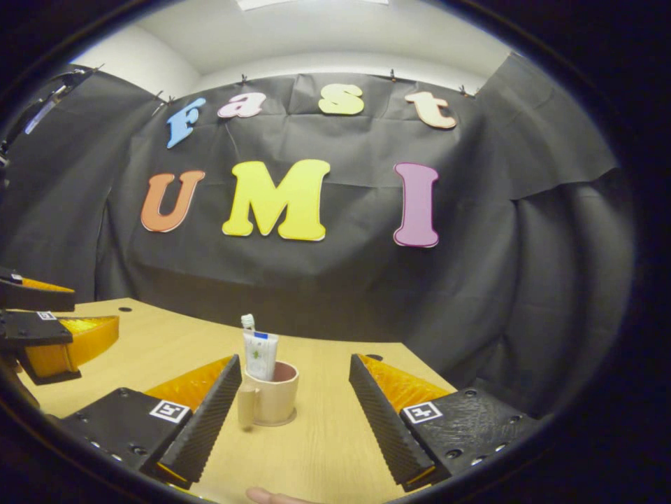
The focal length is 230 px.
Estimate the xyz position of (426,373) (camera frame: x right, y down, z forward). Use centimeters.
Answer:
(22.3, 31.0, 41.9)

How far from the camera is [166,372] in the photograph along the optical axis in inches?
10.47

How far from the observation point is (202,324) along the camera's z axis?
0.599 m

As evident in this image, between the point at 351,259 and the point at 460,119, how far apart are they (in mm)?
832

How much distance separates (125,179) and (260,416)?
1.387 meters

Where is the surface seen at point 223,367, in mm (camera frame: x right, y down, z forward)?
(-65, 80, 106)

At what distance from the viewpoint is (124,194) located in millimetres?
750

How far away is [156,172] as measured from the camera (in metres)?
0.767

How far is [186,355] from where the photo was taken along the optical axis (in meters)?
0.362

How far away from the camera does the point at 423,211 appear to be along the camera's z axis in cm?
63.4

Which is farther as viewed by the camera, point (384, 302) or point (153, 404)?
point (384, 302)

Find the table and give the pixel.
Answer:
(312, 455)

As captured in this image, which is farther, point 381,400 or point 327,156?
point 327,156

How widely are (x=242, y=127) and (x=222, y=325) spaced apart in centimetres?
91.1

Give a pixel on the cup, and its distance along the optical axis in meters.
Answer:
(272,397), 0.205 meters

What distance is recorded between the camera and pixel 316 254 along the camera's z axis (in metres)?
0.675

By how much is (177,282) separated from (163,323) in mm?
219

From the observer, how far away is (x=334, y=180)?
700 mm
